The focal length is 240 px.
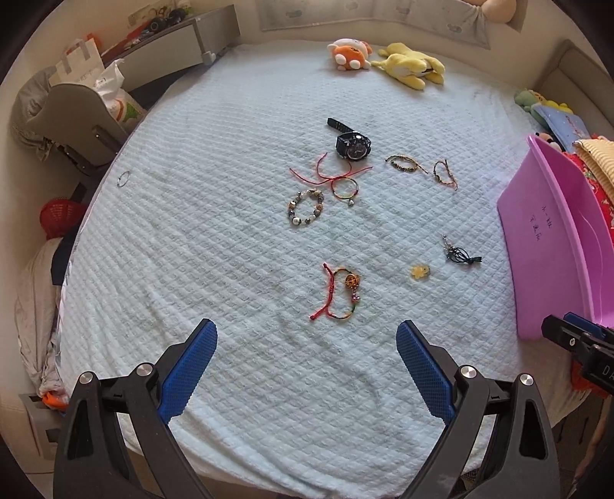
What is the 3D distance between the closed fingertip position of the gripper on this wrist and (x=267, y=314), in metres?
0.205

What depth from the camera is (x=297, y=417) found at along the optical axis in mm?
265

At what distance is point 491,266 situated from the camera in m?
0.332

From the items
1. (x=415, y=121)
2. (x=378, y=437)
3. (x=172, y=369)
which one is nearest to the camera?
(x=172, y=369)

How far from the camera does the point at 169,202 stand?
0.411m

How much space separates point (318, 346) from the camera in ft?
0.994

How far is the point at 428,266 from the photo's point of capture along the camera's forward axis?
1.090 feet

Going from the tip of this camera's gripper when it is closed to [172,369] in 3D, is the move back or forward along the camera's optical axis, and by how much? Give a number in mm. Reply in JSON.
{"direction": "back", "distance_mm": 58}

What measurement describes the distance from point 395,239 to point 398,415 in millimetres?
267

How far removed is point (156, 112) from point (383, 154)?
733 mm

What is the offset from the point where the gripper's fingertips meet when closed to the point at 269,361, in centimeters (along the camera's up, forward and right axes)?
(-10.7, 16.6, -5.1)

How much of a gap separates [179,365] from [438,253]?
384 millimetres

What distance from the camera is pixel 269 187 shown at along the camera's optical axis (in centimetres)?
40.9

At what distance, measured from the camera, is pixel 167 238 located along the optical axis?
1.251ft

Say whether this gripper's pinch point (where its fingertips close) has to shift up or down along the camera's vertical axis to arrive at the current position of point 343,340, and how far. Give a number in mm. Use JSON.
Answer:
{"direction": "down", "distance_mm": 79}

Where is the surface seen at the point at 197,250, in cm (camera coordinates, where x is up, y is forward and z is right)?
(1.1, 36.7, -18.4)

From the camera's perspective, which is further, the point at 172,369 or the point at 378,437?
the point at 378,437

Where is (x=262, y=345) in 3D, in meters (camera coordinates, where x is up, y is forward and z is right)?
(-0.122, 0.304, -0.062)

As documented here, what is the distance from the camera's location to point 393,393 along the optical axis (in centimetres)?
27.1

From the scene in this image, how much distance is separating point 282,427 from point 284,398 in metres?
0.045

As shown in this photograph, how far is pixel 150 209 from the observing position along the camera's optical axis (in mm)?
410

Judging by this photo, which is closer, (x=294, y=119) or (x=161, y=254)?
(x=161, y=254)

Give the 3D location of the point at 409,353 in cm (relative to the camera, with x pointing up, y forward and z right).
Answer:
(-4.6, 9.7, 4.8)

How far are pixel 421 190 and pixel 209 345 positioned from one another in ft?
1.395

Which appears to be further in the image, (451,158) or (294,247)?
(451,158)

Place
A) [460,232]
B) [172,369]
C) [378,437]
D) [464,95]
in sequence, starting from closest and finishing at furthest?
[172,369], [378,437], [460,232], [464,95]

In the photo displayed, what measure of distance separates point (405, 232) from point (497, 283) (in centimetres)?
20.5
